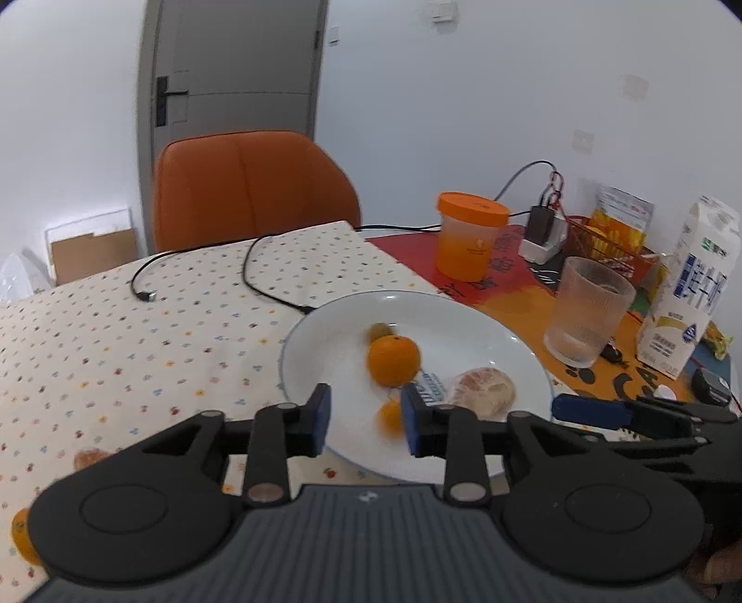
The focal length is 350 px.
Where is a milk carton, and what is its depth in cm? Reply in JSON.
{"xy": [663, 337], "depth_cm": 31.4}
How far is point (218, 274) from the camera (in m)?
0.40
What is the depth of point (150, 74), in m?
0.99
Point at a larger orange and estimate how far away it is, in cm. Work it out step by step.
Position in the image: (393, 361)
Endpoints: (367, 360), (420, 360)
Span in the image = 420 - 367 = 53 px
Real span ≈ 4.2 cm
Distance from the camera = focal length · real span / span in the image = 350 · 4.2 / 53 = 27.7 cm
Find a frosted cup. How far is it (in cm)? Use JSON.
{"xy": [593, 298], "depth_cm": 28.1}
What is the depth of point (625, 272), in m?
0.52
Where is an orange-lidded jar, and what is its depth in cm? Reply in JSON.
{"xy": [472, 221], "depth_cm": 41.3}
